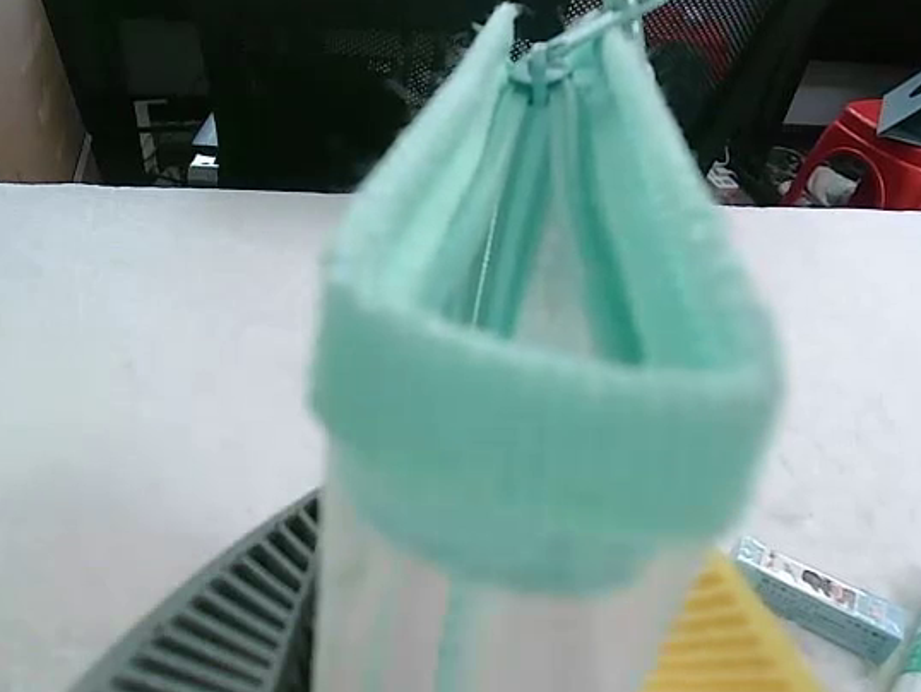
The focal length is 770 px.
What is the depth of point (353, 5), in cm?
53.6
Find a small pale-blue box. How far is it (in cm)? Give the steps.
Location: (814, 600)
Edges: (802, 625), (827, 576)
Size in the image = sqrt((827 - 802)**2 + (625 - 576)**2) = 55 px
Physical size ~ 1.9 cm
Distance = focal length * physical size / size in the image = 770 * 1.9 / 55 = 26.6 cm
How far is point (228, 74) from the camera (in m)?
0.599
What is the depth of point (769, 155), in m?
1.822
